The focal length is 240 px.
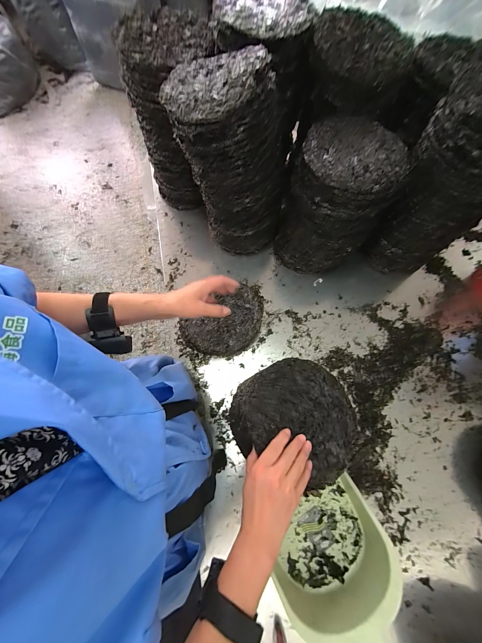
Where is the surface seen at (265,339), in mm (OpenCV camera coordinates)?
(64, 47, 632)

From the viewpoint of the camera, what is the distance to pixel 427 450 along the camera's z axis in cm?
53.3

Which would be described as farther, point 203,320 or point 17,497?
point 203,320

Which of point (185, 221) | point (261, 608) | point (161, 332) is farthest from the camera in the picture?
point (161, 332)

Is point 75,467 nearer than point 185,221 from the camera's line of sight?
Yes

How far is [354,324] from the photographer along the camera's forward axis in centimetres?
63.6

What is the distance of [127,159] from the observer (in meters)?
2.196

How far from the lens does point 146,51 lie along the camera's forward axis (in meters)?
0.493

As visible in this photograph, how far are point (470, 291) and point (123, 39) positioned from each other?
3.396ft

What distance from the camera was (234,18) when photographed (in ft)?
1.547

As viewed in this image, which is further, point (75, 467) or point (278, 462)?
point (278, 462)

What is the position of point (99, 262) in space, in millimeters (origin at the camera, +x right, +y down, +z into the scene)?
(-1020, -427, 1713)

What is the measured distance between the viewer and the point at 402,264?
0.627 metres

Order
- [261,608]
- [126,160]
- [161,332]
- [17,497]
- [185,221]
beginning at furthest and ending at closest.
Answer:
[126,160] > [161,332] > [185,221] > [261,608] > [17,497]

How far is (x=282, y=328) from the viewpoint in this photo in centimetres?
64.4

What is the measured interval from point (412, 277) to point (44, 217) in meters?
2.519

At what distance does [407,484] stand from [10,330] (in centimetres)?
71.4

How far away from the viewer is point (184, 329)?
0.616 metres

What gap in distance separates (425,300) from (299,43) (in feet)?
2.117

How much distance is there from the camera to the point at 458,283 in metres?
0.668

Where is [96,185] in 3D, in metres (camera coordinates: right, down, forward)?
(-1.244, -1.173, 2.057)

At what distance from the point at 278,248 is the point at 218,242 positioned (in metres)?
0.188

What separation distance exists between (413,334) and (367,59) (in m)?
0.601
